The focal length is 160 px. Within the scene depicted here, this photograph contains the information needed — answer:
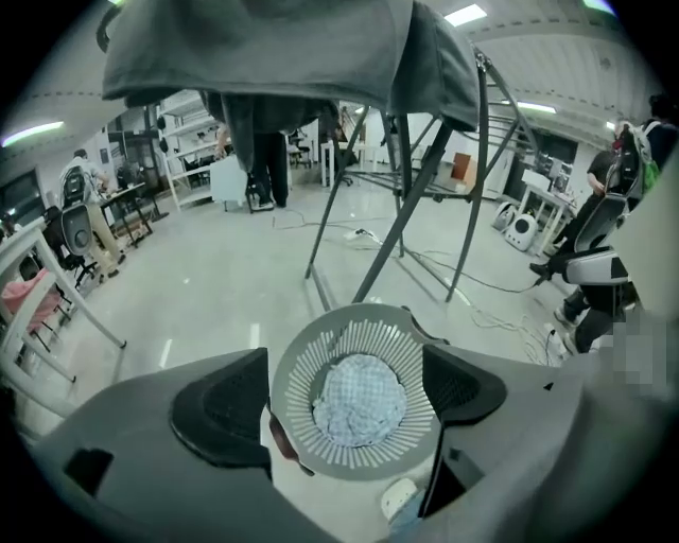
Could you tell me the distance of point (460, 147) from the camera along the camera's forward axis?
258.1cm

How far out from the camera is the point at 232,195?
5.127ft

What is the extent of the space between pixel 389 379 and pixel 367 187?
319.7 centimetres

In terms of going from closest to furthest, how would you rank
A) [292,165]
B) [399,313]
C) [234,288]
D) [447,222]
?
[399,313] → [234,288] → [447,222] → [292,165]

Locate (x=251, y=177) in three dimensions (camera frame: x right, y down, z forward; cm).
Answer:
(-100.6, -101.3, 146.6)

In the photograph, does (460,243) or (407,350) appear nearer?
(407,350)

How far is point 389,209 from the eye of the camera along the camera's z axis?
6.192 feet

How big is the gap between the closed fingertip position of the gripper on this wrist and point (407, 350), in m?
0.371

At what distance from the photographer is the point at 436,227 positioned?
1.536 meters

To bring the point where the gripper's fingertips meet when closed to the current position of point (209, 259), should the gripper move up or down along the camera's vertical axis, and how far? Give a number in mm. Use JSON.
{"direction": "up", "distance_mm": 137}

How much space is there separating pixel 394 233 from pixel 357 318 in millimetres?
228

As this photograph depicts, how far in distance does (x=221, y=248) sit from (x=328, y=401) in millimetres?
1330

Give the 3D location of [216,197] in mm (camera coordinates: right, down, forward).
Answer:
(-1647, -941, 1652)

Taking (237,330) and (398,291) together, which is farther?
(398,291)

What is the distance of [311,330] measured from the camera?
13.36 inches

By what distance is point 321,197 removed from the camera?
2.195 m

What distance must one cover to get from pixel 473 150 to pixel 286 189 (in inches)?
161.51

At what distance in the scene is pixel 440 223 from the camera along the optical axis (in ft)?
5.415

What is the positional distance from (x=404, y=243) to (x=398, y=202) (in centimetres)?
51.2

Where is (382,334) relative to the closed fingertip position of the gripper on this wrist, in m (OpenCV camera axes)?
(0.098, 0.126, 0.311)

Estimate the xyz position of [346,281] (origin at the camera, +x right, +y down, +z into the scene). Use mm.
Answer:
(12, 63, 875)

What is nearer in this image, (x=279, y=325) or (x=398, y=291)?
(x=279, y=325)

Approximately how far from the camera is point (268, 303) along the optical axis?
73.3 cm

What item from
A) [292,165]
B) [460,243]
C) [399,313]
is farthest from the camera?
[292,165]

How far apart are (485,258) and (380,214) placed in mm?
1133

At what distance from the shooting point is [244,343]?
0.565 m

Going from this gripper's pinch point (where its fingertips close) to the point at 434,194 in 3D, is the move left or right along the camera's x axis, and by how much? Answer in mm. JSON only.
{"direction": "right", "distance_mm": 222}
